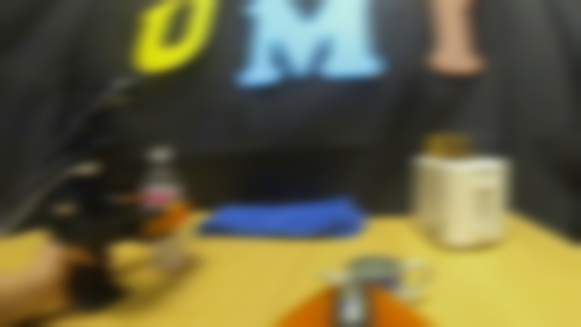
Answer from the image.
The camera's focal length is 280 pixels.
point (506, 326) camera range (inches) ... 6.5
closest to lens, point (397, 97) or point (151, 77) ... point (397, 97)
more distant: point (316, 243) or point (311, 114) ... point (311, 114)
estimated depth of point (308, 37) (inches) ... 24.4
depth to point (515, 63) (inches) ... 20.2
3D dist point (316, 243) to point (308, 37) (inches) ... 21.1
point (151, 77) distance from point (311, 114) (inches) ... 19.6
